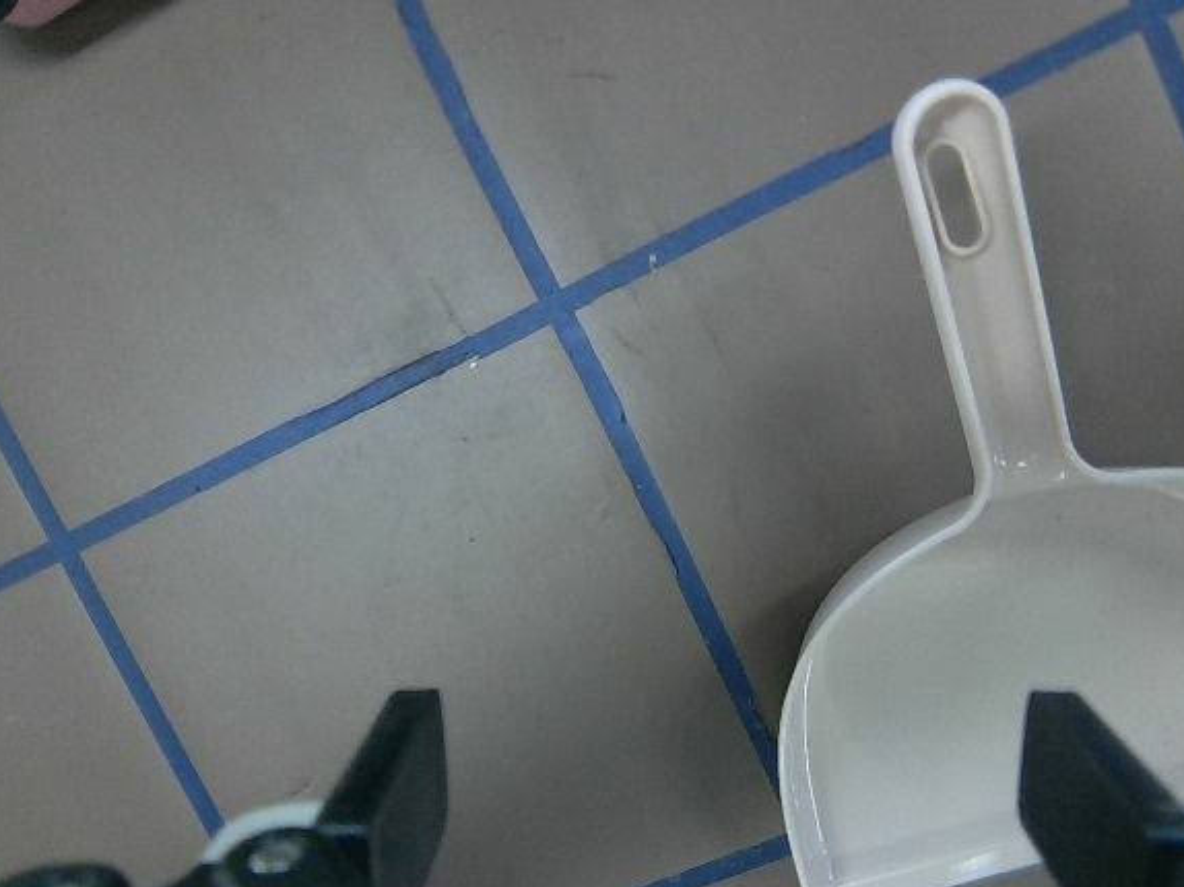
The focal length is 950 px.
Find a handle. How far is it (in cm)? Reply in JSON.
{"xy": [958, 166], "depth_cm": 35.2}
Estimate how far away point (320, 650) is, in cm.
39.4
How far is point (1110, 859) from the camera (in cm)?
11.4
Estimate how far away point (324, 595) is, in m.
0.390
